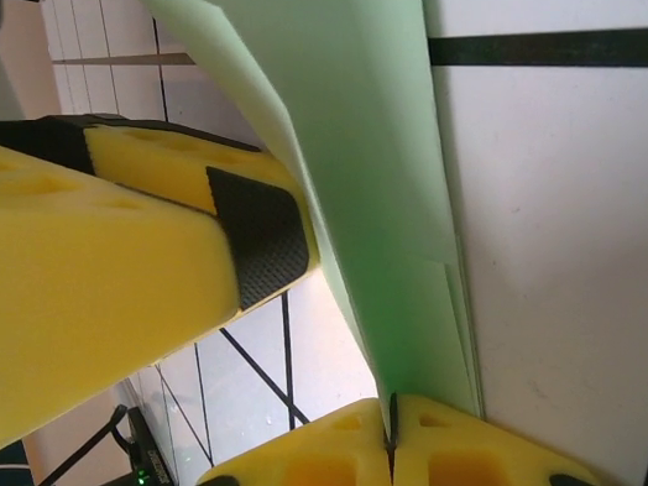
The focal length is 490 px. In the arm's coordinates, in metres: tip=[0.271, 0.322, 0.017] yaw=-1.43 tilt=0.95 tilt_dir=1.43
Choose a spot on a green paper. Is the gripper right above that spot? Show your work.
Green paper: at (306, 31)
Where the gripper would land: (417, 412)
Offset right in the image ≈ -0.001 m
Offset up in the image ≈ 0.069 m
Image right, in the arm's axes = (cos(yaw), sin(yaw)) = (cos(-1.43), sin(-1.43)) = (0.140, -0.990)
Image up, in the arm's axes = (-sin(yaw), cos(yaw)) = (0.990, 0.140)
Move = offset right × image right + offset up × image up = -0.001 × (0.140, -0.990) + 0.069 × (0.990, 0.140) = (0.068, 0.011) m
Target = tip + move = (0.271, 0.322) + (0.068, 0.011) = (0.339, 0.333) m
Distance to move = √(0.068² + 0.011²) = 0.069 m
Lined up (within 0.02 m)? 0.069 ≥ 0.02, so no
